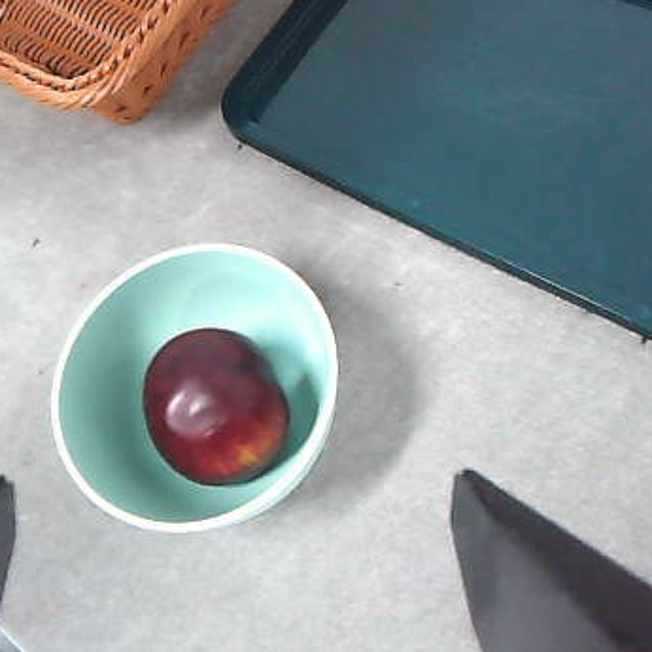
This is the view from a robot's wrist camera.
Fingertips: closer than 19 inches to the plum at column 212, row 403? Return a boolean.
true
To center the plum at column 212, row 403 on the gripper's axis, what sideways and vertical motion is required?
The alignment correction needed for the plum at column 212, row 403 in the end effector's frame is 0.3 inches left and 3.5 inches down.
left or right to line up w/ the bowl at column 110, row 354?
The lateral correction needed for the bowl at column 110, row 354 is to the left.
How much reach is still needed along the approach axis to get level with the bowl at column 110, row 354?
The forward offset of the bowl at column 110, row 354 from the gripper's fingertips along the tool axis is 9.9 inches.
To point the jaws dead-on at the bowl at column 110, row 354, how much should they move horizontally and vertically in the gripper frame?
To center the bowl at column 110, row 354 on the tool axis, the gripper moves 2.2 inches left and 3.7 inches down.
